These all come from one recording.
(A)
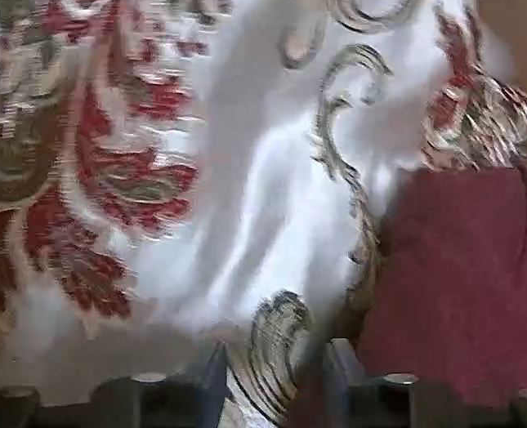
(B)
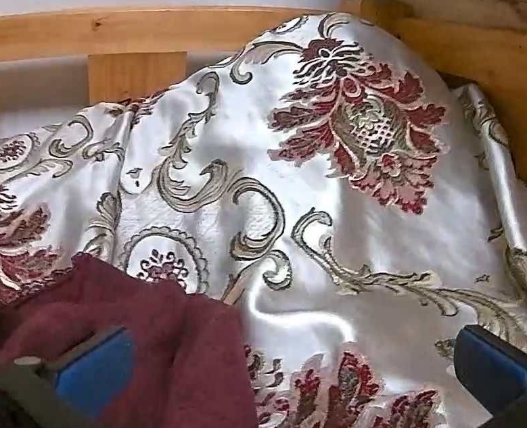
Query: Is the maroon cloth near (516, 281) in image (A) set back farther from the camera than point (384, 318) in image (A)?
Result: Yes.
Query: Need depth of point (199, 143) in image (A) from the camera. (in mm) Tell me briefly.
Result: Maybe 199 mm.
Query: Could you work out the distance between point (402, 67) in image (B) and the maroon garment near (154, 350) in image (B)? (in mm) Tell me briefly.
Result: Approximately 330 mm.
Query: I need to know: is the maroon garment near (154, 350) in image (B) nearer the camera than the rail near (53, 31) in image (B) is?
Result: Yes.
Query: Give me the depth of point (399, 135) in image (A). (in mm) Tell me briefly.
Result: 293 mm.
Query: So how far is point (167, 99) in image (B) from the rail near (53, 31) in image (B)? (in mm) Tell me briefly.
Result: Around 177 mm.
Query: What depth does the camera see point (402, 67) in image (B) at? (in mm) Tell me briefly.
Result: The depth is 433 mm.
